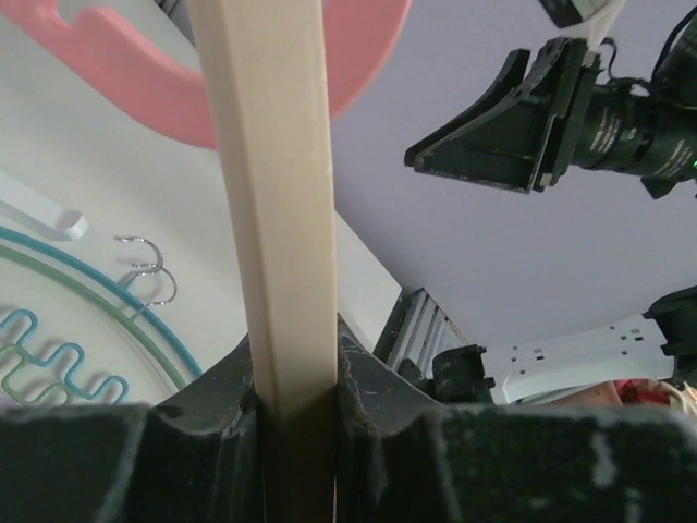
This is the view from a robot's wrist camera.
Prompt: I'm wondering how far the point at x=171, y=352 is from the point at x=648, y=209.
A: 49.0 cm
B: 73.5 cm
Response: B

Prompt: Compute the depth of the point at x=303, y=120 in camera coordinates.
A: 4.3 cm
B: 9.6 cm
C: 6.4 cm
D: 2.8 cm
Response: C

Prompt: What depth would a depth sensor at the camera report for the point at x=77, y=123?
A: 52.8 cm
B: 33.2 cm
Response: A

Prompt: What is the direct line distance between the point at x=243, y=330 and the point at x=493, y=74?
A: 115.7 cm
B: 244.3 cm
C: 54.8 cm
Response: C

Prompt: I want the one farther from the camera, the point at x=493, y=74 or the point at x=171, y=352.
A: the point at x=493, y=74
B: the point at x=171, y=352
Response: A

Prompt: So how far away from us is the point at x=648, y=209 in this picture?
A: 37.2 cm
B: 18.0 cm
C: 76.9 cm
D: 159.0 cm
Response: C

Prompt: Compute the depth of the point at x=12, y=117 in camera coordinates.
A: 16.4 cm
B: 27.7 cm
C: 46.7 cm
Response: C

